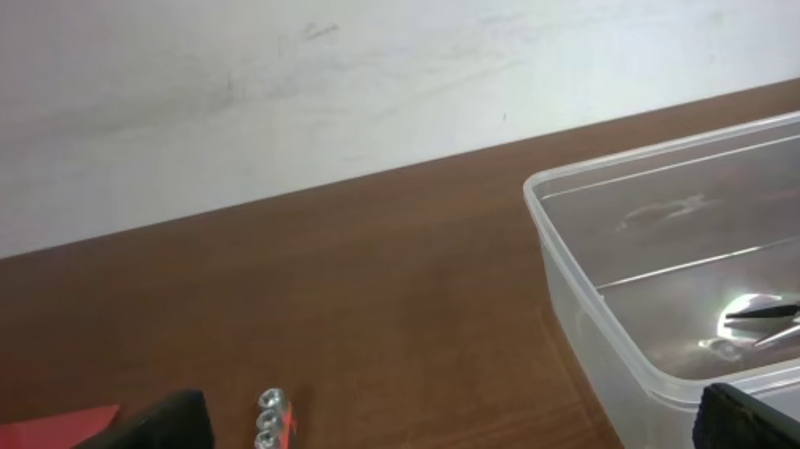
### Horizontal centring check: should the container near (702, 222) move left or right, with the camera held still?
Left.

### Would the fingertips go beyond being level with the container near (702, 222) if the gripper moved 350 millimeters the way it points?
Yes.

